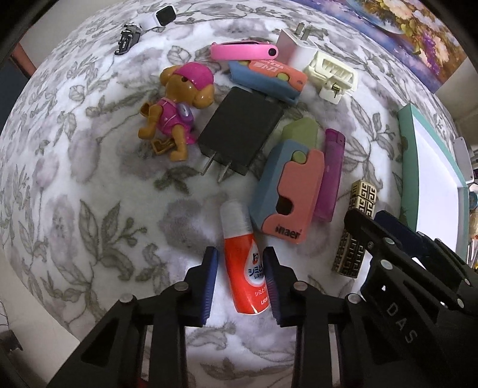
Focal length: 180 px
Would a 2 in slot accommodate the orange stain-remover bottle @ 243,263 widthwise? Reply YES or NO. YES
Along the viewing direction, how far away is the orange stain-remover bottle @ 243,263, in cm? 10.4 cm
